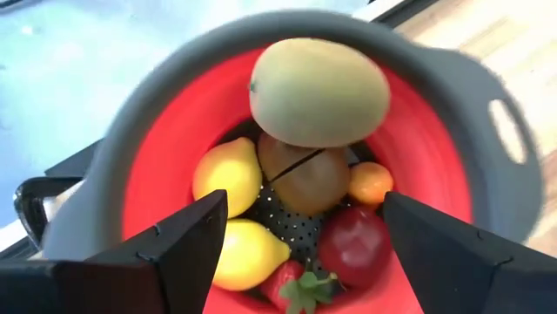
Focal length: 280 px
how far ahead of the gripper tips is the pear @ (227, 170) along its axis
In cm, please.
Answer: 6 cm
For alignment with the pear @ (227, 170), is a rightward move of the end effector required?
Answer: no
